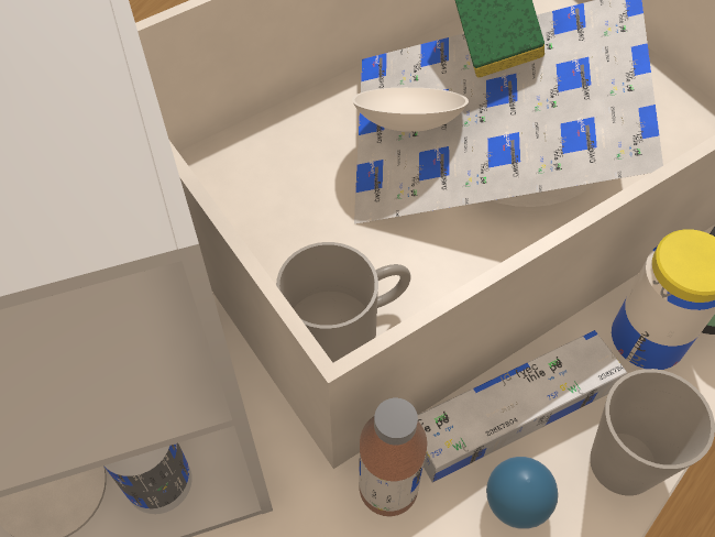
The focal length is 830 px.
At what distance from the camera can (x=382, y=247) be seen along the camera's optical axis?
2.712 feet

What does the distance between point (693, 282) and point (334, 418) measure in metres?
0.300

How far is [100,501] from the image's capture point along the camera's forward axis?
2.219 feet

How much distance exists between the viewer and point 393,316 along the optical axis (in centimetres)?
78.3

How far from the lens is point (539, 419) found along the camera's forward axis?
2.297 feet

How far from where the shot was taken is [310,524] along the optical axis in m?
0.678

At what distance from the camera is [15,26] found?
43.7 centimetres

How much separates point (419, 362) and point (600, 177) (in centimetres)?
25.9

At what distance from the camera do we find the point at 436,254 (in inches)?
32.35

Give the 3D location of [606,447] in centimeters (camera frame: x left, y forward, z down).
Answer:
(-19.4, 64.1, 13.9)

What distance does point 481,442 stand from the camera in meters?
0.679

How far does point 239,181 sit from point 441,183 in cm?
21.4

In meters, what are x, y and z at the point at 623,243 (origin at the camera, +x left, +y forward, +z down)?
(-0.229, 0.717, -0.021)

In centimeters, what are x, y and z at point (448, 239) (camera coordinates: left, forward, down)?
(-9.1, 83.2, -2.9)

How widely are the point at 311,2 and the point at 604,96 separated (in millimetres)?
307

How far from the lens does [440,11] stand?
0.983 meters

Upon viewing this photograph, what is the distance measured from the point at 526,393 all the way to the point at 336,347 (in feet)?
0.547

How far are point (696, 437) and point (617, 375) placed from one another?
9.2 cm
